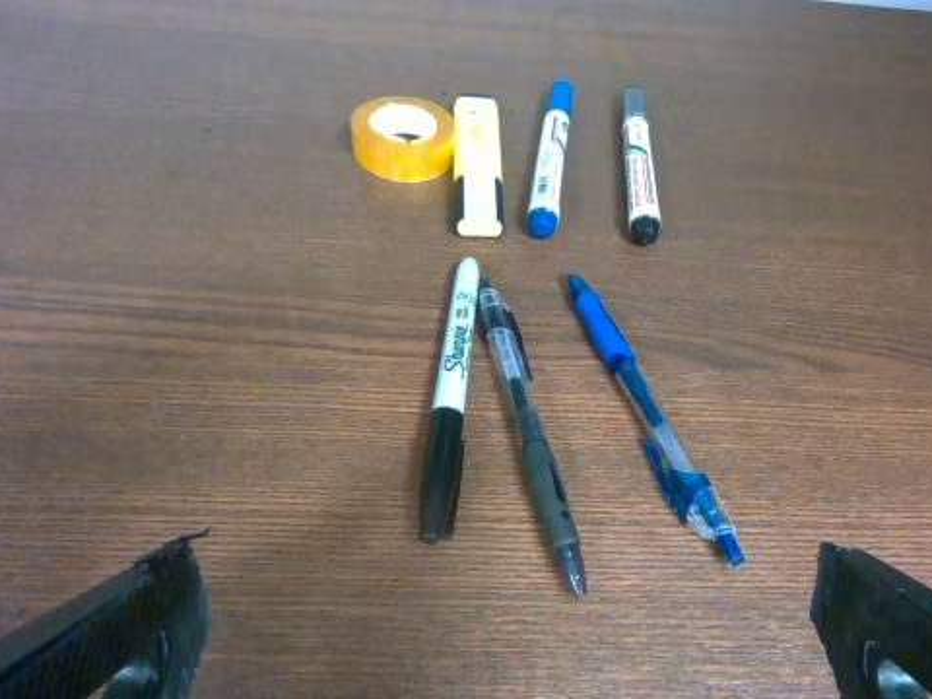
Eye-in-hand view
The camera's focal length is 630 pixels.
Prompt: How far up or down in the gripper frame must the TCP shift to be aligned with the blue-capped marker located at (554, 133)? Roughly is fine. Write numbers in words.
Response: Up: three centimetres

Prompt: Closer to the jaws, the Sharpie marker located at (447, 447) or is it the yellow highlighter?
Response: The Sharpie marker

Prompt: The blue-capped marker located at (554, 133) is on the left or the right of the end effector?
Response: Right

